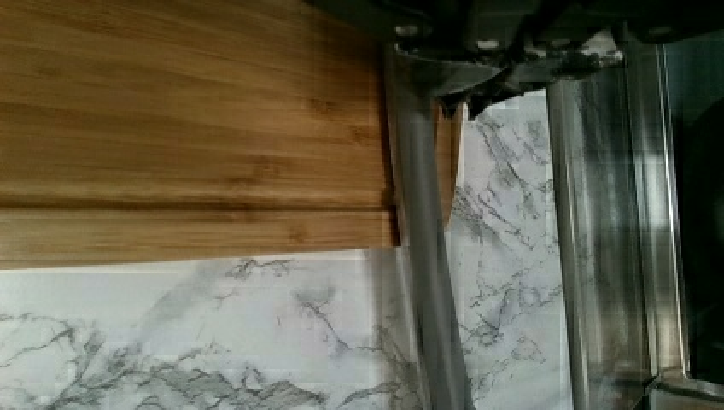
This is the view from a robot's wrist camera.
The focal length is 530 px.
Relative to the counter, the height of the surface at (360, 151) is two centimetres.
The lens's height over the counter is seventeen centimetres.
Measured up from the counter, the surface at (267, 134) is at two centimetres.
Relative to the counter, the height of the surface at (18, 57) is two centimetres.
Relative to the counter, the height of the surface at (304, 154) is two centimetres.
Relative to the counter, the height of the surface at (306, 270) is zero centimetres.
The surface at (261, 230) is two centimetres above the counter.
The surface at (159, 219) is two centimetres above the counter.
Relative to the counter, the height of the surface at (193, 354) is zero centimetres.
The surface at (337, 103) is two centimetres above the counter.
